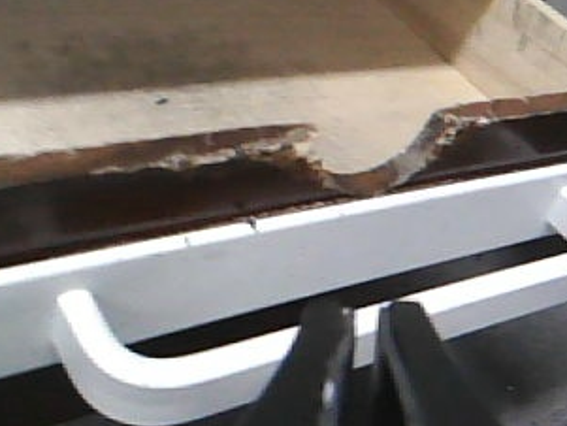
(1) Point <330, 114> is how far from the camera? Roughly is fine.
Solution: 14 in
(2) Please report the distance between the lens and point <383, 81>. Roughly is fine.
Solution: 15 in
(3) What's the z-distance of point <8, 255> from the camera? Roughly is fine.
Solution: 8 in
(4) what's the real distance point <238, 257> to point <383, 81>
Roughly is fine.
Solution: 7 in
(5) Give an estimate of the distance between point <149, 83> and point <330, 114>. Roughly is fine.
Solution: 3 in
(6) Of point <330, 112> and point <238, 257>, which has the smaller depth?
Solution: point <238, 257>
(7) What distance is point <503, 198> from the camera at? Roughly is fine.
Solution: 10 in
